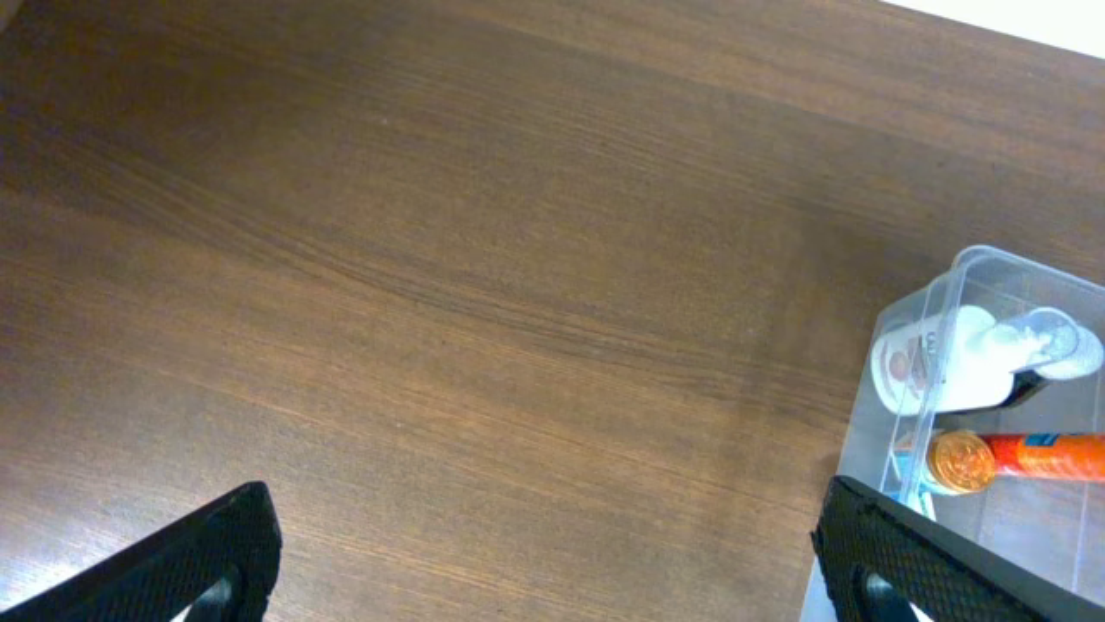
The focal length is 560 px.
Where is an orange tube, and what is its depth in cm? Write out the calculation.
Position in the image: (1048, 456)
Edge pixels: (1042, 434), (1042, 477)
Apparent span = 477 - 434 = 43 px
Physical span ≈ 2.7 cm
Depth = focal length * physical span / apparent span = 560 * 2.7 / 43 = 35.2 cm
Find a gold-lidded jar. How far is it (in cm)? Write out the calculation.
Position in the image: (960, 458)
Edge pixels: (956, 431), (966, 494)
Apparent span = sqrt((966 - 956)^2 + (494 - 431)^2) = 64 px
Physical span ≈ 4.0 cm
Depth = focal length * physical span / apparent span = 560 * 4.0 / 64 = 35.0 cm
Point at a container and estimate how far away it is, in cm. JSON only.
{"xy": [1033, 519], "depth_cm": 41.1}
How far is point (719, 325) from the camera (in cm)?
44.2
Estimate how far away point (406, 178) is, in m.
0.465
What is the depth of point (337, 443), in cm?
40.4
